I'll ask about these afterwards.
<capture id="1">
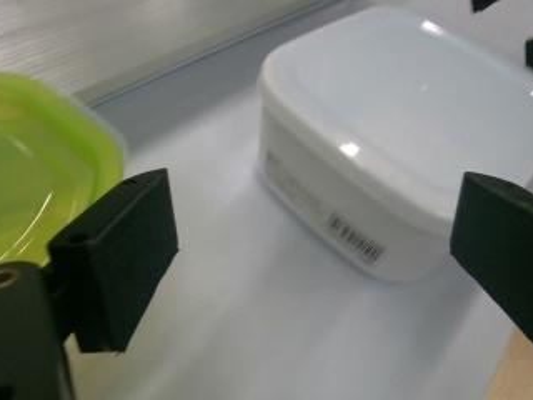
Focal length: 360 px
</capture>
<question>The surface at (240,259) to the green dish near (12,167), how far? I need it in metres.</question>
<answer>The distance from the surface at (240,259) to the green dish near (12,167) is 0.120 meters.</answer>
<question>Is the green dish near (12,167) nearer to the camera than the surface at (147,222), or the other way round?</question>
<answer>Between the green dish near (12,167) and the surface at (147,222), the nearer to the camera turns out to be the surface at (147,222).</answer>
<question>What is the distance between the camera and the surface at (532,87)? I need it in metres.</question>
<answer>Seen from the camera, the surface at (532,87) lies at a depth of 0.170 meters.</answer>
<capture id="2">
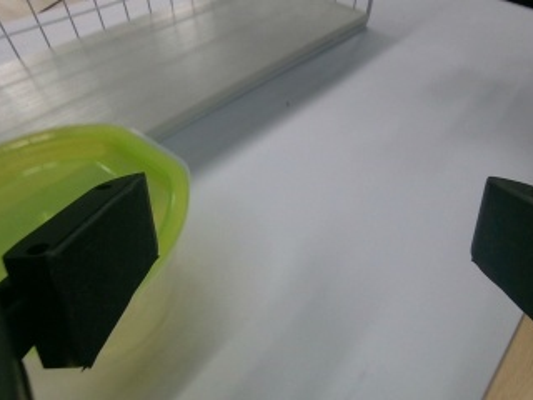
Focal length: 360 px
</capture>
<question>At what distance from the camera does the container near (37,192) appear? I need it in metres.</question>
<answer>The depth at the container near (37,192) is 0.157 meters.</answer>
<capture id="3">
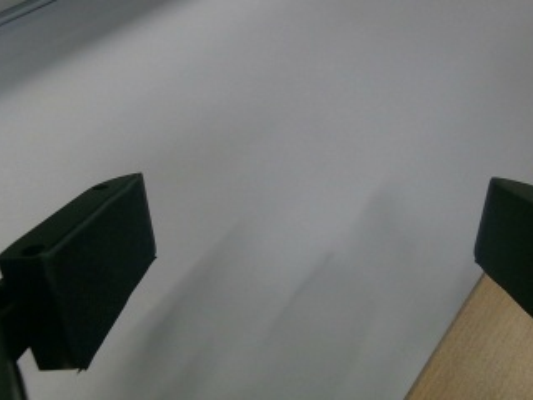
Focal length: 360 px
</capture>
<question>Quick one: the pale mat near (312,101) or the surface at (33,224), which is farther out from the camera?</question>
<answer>Comparing the surface at (33,224) with the pale mat near (312,101), the object at greater depth is the pale mat near (312,101).</answer>
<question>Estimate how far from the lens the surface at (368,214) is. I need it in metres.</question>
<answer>The surface at (368,214) has a depth from the camera of 0.138 meters.</answer>
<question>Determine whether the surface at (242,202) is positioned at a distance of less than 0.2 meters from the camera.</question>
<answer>Yes</answer>
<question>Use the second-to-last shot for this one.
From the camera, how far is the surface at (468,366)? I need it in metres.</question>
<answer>The camera's distance to the surface at (468,366) comes out to 0.162 meters.</answer>
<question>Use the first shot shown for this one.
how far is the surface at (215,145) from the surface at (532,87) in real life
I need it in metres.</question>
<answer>Taking depth into account, the surface at (532,87) and the surface at (215,145) are 0.167 meters apart.</answer>
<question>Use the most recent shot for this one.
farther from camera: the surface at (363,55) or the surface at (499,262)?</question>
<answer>Between the surface at (363,55) and the surface at (499,262), the object deeper in the scene is the surface at (363,55).</answer>
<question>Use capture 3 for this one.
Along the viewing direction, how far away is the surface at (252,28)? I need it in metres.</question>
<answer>The surface at (252,28) lies at roughly 0.190 meters from the camera.</answer>
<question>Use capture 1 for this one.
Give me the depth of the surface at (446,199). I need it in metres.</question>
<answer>Looking through the camera, the surface at (446,199) is about 0.127 meters away.</answer>
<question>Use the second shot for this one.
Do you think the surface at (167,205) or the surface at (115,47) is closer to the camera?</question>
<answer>Of the surface at (167,205) and the surface at (115,47), the shallower in depth is the surface at (167,205).</answer>
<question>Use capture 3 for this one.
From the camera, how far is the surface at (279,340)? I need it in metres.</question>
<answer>Measured from the camera, the surface at (279,340) is 0.114 meters away.</answer>
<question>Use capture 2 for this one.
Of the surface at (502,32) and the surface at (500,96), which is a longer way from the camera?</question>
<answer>When the surface at (502,32) and the surface at (500,96) are compared by camera distance, the farther is the surface at (502,32).</answer>
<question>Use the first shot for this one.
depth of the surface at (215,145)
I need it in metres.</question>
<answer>The estimated depth of the surface at (215,145) from the camera is 0.208 meters.</answer>
